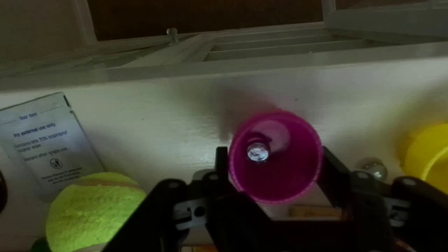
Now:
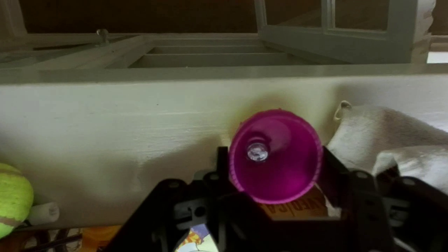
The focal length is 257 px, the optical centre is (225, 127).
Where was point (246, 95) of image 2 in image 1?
[421, 82]
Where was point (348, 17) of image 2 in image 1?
out of view
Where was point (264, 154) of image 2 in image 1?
moved
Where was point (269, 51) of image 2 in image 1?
[340, 39]
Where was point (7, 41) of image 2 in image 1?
[82, 49]
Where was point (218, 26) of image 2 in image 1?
[278, 18]
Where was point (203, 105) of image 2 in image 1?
[358, 98]
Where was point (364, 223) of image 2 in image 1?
on the gripper
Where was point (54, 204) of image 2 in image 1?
hidden
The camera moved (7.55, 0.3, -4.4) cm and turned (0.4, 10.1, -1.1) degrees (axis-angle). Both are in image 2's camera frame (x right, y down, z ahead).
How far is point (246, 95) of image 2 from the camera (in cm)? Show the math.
In image 1: (421, 82)
Lens distortion: small
With the camera's turn undone = (421, 82) rotated by (-0.4, -10.1, 1.1) degrees = (358, 91)
Shift in x = 358 - 246 = 112 px
Pixels from centre = 358 - 225 = 133 px
Depth = (focal length × move right - pixels from centre × move ahead) / shift = (257 × 7.55 - 133 × (-4.4)) / 112 = (1940.35 - (-585.2)) / 112 = 2525.55 / 112 = 22.5 cm
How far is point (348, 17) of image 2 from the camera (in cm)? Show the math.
In image 1: out of view, so can't triangulate
Depth by eye ≈ 54.2 cm
